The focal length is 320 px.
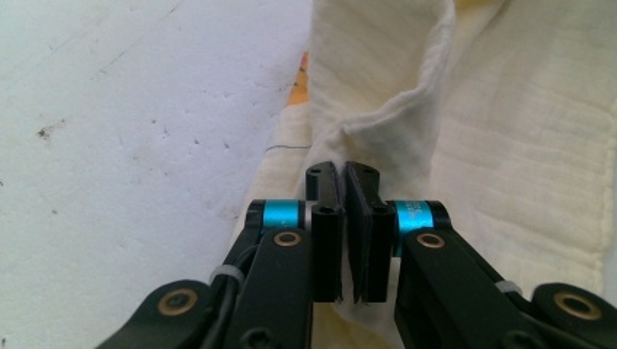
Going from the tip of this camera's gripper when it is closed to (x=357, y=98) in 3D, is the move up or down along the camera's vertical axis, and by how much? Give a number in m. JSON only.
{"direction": "up", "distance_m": 0.040}

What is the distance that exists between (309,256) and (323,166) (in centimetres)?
4.2

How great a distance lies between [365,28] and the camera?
135mm

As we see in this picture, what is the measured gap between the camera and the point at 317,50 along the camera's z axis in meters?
0.140

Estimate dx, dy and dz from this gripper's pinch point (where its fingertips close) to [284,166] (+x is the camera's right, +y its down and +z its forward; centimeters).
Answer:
(-1.9, -1.1, 1.1)

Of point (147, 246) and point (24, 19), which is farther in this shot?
point (24, 19)

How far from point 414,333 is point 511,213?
0.084 m

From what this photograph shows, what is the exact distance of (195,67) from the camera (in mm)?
165

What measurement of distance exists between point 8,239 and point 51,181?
0.027m

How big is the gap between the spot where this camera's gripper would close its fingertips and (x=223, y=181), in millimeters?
51

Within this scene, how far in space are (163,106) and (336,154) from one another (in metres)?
0.094

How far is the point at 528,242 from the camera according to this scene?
0.394 ft

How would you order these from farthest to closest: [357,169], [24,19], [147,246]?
1. [24,19]
2. [147,246]
3. [357,169]

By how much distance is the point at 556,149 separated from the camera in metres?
0.137

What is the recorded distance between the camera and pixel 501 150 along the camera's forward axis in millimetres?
137

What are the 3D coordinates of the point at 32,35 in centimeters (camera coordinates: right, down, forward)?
(-15.8, -8.0, 18.0)

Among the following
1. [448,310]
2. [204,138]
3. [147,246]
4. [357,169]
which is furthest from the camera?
[204,138]

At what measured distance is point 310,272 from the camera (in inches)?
2.38

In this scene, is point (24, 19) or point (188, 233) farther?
point (24, 19)

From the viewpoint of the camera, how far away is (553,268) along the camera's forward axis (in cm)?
11.6

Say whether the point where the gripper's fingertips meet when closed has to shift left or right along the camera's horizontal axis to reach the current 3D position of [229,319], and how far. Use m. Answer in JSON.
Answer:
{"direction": "left", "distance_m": 0.024}

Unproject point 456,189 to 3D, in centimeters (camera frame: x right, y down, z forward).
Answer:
(6.1, 0.6, 13.0)

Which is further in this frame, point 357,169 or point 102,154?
point 102,154

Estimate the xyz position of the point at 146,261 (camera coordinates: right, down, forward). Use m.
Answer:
(-0.063, 0.033, 0.121)

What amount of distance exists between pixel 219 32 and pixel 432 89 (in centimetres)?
12.5

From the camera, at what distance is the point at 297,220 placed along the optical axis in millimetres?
81

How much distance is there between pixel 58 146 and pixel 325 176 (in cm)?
13.3
